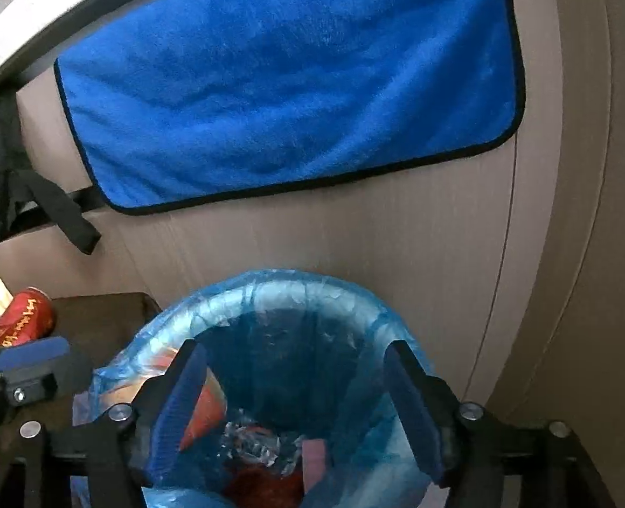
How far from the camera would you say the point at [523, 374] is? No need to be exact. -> Depth: 0.32 m.
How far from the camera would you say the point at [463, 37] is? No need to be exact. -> Depth: 0.17 m.
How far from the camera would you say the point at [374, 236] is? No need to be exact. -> Depth: 0.27 m.
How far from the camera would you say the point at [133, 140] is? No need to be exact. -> Depth: 0.22 m.
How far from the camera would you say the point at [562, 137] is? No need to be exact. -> Depth: 0.21 m.
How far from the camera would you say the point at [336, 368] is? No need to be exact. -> Depth: 0.27 m.
